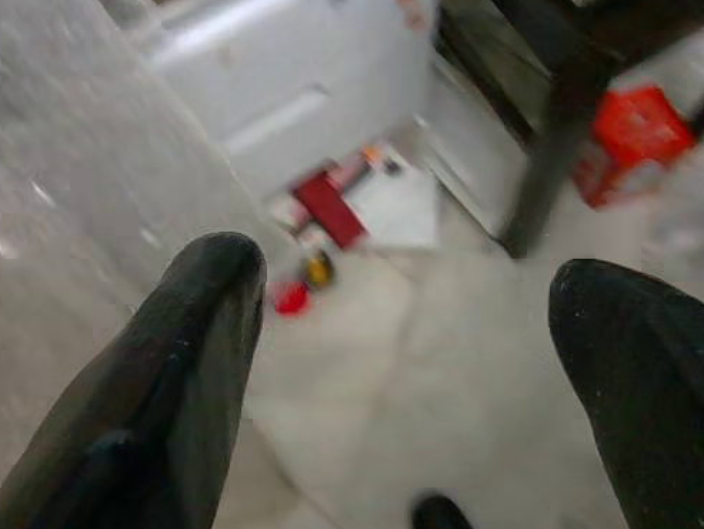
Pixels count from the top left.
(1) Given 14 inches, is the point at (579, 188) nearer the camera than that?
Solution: no
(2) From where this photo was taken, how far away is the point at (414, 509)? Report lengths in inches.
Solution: about 28.0 inches
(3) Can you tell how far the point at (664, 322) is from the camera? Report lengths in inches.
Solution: about 2.8 inches
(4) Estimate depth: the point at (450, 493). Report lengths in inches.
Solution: about 28.5 inches
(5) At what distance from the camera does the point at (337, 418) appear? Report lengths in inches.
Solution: about 29.9 inches
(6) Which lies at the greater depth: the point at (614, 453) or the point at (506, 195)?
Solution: the point at (506, 195)
